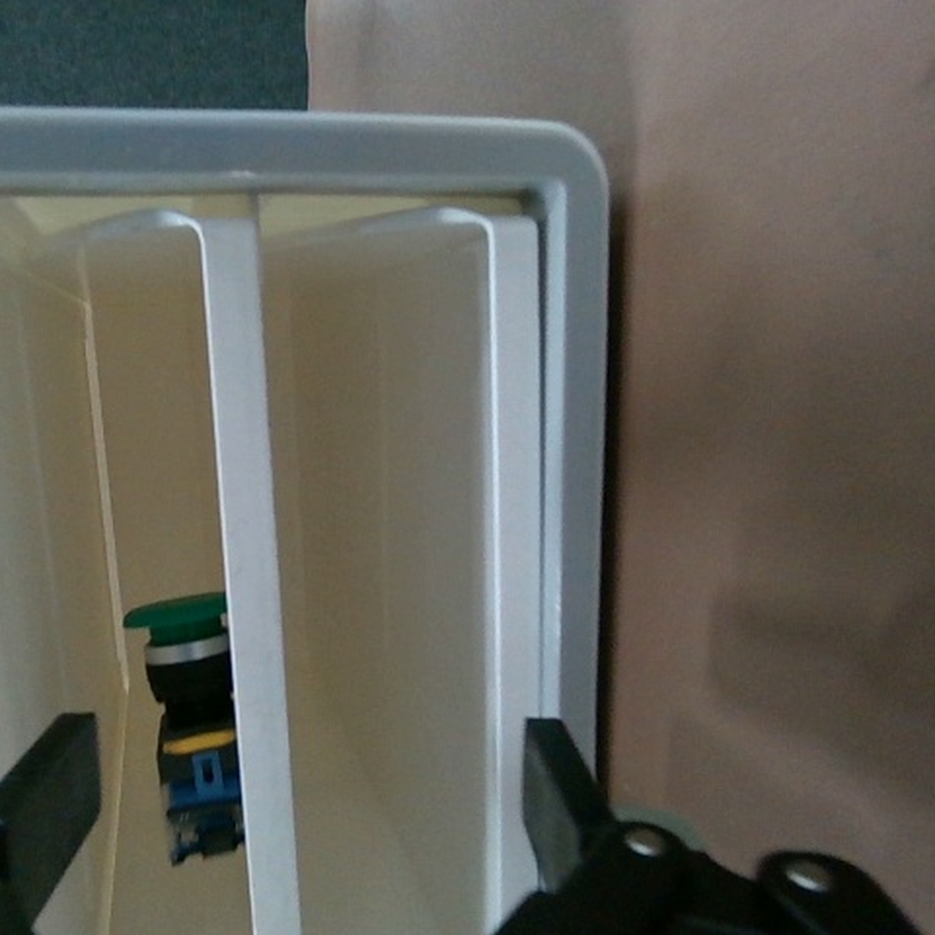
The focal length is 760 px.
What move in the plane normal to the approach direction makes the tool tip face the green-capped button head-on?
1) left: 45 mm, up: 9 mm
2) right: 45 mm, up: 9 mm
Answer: 1)
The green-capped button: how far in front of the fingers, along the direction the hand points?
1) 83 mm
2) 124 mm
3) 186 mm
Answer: 1)
